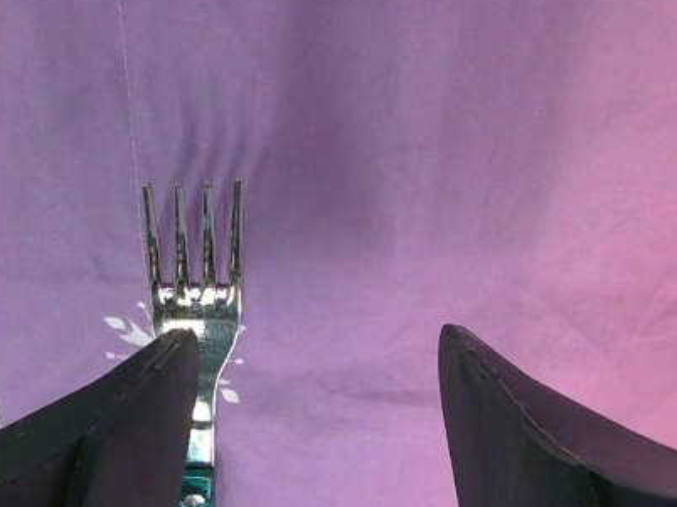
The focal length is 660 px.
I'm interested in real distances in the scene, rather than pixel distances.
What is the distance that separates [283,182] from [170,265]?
0.04 metres

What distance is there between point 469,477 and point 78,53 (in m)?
0.12

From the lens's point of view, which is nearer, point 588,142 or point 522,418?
point 522,418

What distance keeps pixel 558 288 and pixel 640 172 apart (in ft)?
0.12

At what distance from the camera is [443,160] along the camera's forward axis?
0.16m

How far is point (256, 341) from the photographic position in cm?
18.1

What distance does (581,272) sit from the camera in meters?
0.17

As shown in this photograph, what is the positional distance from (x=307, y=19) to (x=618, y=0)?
66 millimetres

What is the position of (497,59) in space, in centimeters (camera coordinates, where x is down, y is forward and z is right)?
(-4.2, 14.5, 3.5)

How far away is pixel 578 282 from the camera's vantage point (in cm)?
17.4

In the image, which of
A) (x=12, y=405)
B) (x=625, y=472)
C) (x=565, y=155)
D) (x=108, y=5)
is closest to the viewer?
(x=625, y=472)

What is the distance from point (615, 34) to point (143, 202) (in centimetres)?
11.4

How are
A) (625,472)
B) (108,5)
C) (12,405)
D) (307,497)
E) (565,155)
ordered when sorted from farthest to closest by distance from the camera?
1. (307,497)
2. (12,405)
3. (565,155)
4. (108,5)
5. (625,472)

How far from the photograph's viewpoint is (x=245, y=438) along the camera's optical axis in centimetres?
19.8

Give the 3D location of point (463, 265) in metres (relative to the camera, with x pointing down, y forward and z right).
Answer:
(0.003, 0.171, 0.032)

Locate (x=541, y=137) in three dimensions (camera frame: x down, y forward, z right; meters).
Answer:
(-0.027, 0.155, 0.047)

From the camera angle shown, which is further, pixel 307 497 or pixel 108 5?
pixel 307 497

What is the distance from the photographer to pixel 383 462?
205 mm

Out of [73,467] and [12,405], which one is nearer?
[73,467]

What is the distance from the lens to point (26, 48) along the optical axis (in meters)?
0.14

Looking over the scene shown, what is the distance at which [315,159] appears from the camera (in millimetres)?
155

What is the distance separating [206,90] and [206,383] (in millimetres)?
83

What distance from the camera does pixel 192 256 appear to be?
0.547ft
